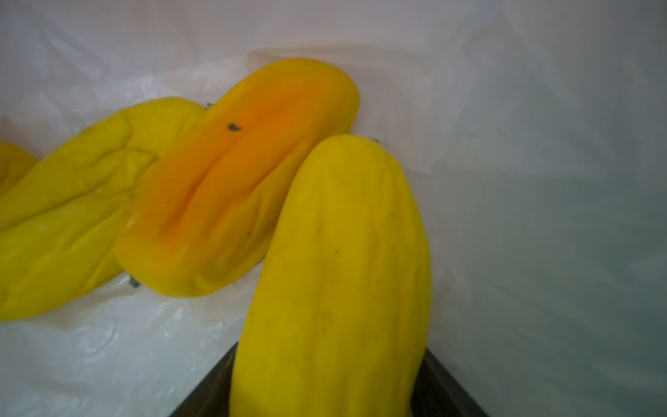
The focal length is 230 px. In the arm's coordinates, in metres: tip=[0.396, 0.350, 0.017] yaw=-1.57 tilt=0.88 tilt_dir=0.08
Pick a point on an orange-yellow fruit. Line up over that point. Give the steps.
Orange-yellow fruit: pixel (234, 180)
Where the gripper would land: (328, 351)
Error right in the picture ≈ -0.035 m
Error up in the picture ≈ 0.059 m
Picture right, in the arm's axes = (cos(yaw), sin(yaw)) = (cos(-1.57), sin(-1.57)) = (0.001, -1.000)
Picture up, in the arm's axes = (-sin(yaw), cos(yaw)) = (1.000, 0.001)
Move = error right × picture right + error up × picture up = -0.035 × (0.001, -1.000) + 0.059 × (1.000, 0.001) = (0.059, 0.035) m
New position = tip + move = (0.396, 0.350) + (0.059, 0.035) = (0.455, 0.385) m
Length of the move = √(0.059² + 0.035²) = 0.069 m
Lined up before moving (within 0.02 m)? 0.069 ≥ 0.02, so no
